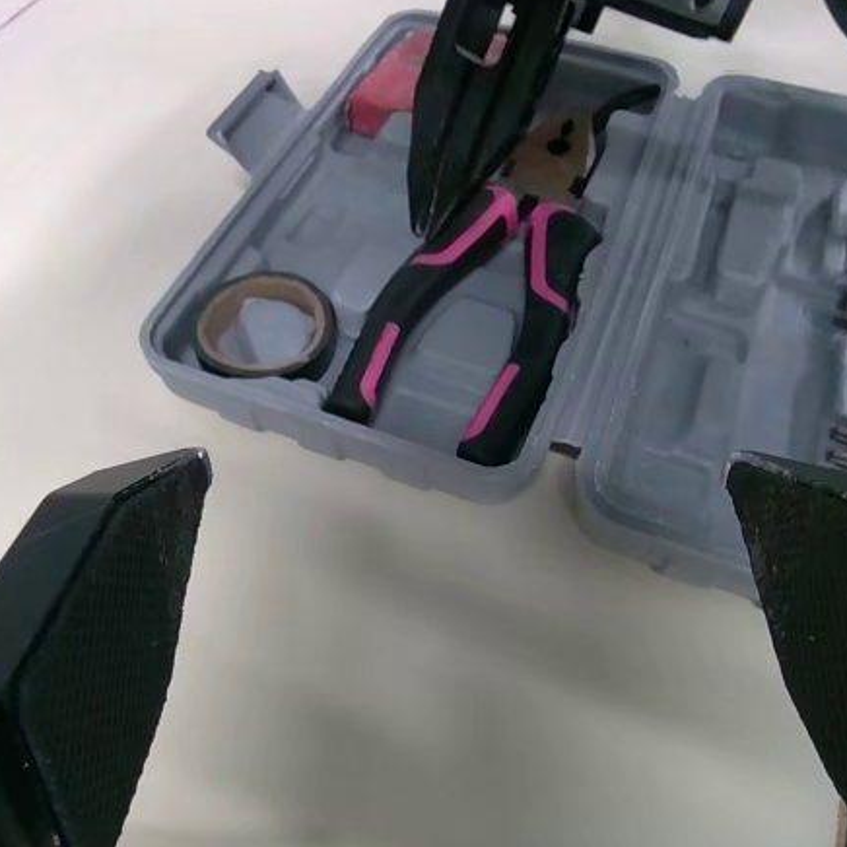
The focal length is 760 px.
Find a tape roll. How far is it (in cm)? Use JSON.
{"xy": [269, 286], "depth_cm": 23.8}
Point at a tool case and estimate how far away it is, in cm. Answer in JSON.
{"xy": [731, 199], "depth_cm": 25.4}
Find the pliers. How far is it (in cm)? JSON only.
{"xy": [544, 179], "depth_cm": 25.6}
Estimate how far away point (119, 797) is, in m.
0.073
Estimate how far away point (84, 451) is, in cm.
21.6
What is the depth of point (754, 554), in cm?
9.7
